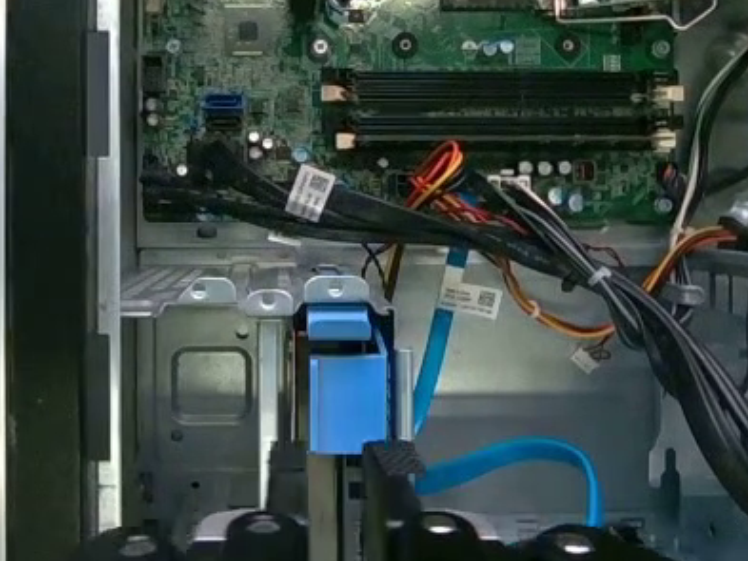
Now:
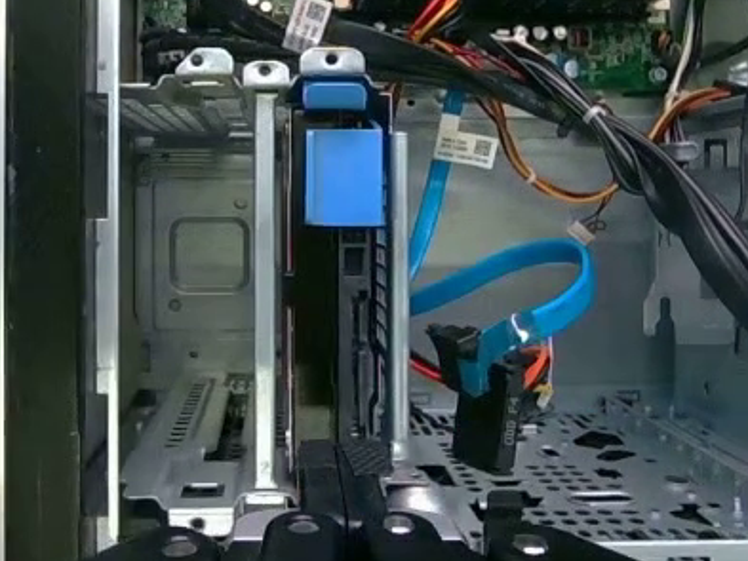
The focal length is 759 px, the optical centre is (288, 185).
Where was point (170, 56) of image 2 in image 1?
[170, 205]
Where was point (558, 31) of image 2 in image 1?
[563, 166]
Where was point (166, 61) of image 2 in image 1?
[167, 200]
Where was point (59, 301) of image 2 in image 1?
[62, 552]
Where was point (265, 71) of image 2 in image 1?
[268, 299]
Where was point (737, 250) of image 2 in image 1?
[741, 425]
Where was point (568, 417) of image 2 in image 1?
hidden
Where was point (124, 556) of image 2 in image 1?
on the gripper
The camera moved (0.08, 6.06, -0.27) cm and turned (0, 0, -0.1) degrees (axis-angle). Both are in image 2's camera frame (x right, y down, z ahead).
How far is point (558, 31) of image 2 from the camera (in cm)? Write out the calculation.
Same point in image 1: (563, 166)
Lens distortion: small
Without the rotation = (563, 166) rotated by (0, 0, 0.1) degrees = (563, 166)
Parallax in y = 166 - 31 = 135 px
Pixels from centre = 166 - 185 = -19 px
Depth = (focal length · move down - pixels from centre · move ahead) / parallax = (759 · 6.06 - (-19) · (-0.27)) / 135 = (4599.54 - 5.13) / 135 = 4594.41 / 135 = 34.0 cm
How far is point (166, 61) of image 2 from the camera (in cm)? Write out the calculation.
Same point in image 1: (167, 200)
Lens distortion: small
Without the rotation = (167, 200) rotated by (0, 0, 0.1) degrees = (167, 200)
Parallax in y = 200 - 61 = 139 px
Pixels from centre = 200 - 185 = 15 px
Depth = (focal length · move down - pixels from centre · move ahead) / parallax = (759 · 6.06 - 15 · (-0.27)) / 139 = (4599.54 - (-4.05)) / 139 = 4603.59 / 139 = 33.1 cm
